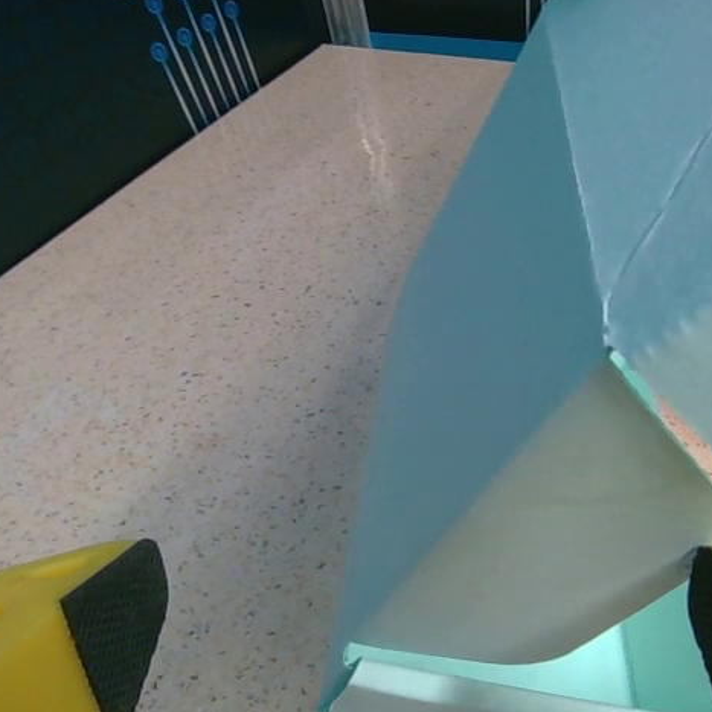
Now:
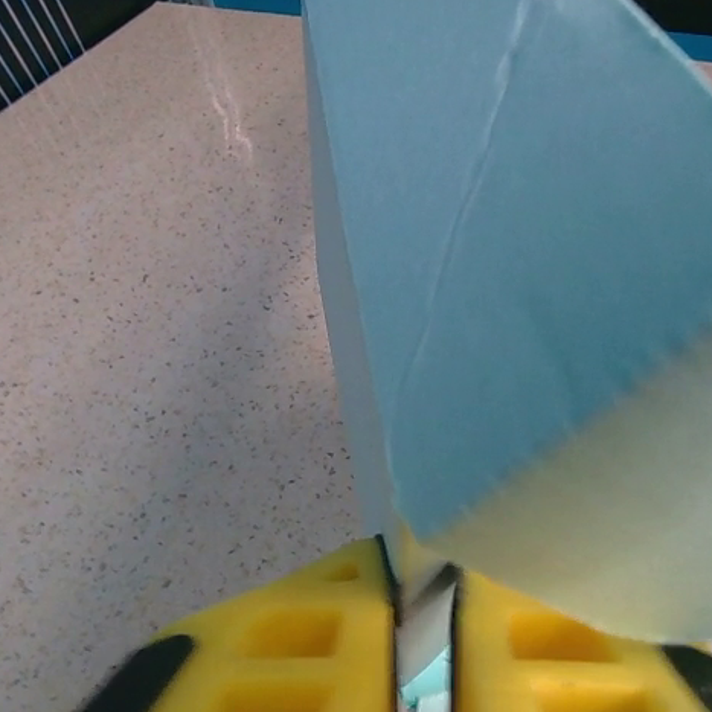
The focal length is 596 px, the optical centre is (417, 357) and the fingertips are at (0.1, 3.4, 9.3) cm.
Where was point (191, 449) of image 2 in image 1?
[345, 445]
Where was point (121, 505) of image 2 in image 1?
[282, 490]
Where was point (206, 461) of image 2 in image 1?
[359, 458]
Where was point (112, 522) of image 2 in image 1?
[274, 504]
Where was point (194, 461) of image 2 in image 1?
[348, 457]
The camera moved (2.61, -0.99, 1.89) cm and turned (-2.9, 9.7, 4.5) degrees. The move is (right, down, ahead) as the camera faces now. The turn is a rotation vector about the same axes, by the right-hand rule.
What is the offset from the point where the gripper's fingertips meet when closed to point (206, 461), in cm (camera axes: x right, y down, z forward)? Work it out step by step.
Match in image 1: (359, 458)
Lens distortion: small
Corrected for the turn = (359, 458) rotated by (2.9, -9.7, -4.5) degrees = (263, 438)
Shift in x = 263 − 206 = 57 px
Pixels from centre = 263 − 417 = -154 px
Depth = (focal length × move right − pixels from centre × move ahead) / shift = (596 × 2.61 − (-154) × 1.89) / 57 = (1555.56 − (-291.06)) / 57 = 1846.62 / 57 = 32.4 cm
Right of the camera = (x − centre x) × depth / focal length = (206 − 417) × 32.4 / 596 = -11.5 cm
Down from the camera = (y − centre y) × depth / focal length = (461 − 357) × 32.4 / 596 = 5.7 cm
From the fingertips = (right, down, depth) − fingertips = (-11.5, 5.7, 32.4) − (0.1, 3.4, 9.3) = (-11.6, 2.3, 23.1) cm
Is that point where the fingertips would close? no
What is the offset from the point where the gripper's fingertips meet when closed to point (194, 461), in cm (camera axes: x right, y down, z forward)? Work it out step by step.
Match in image 1: (348, 457)
Lens distortion: small
Corrected for the turn = (348, 457) rotated by (2.9, -9.7, -4.5) degrees = (251, 438)
Shift in x = 251 − 194 = 57 px
Pixels from centre = 251 − 417 = -166 px
Depth = (focal length × move right − pixels from centre × move ahead) / shift = (596 × 2.61 − (-166) × 1.89) / 57 = (1555.56 − (-313.74)) / 57 = 1869.3 / 57 = 32.8 cm
Right of the camera = (x − centre x) × depth / focal length = (194 − 417) × 32.8 / 596 = -12.3 cm
Down from the camera = (y − centre y) × depth / focal length = (461 − 357) × 32.8 / 596 = 5.7 cm
From the fingertips = (right, down, depth) − fingertips = (-12.3, 5.7, 32.8) − (0.1, 3.4, 9.3) = (-12.4, 2.3, 23.5) cm
Is that point where the fingertips would close? no
